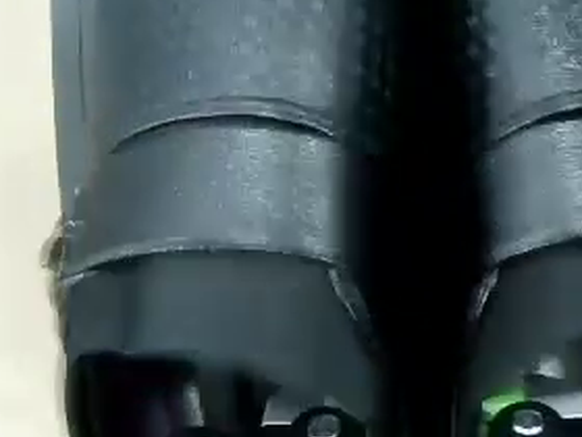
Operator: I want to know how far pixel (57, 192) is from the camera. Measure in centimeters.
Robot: About 32.6 centimeters.
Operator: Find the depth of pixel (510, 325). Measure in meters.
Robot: About 0.105 meters.
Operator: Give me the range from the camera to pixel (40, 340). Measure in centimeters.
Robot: About 32.0 centimeters.
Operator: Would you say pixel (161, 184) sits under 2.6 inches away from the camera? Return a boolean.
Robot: False
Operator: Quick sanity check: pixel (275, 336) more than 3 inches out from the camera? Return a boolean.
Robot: True
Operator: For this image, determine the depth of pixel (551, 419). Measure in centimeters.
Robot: About 10.2 centimeters.
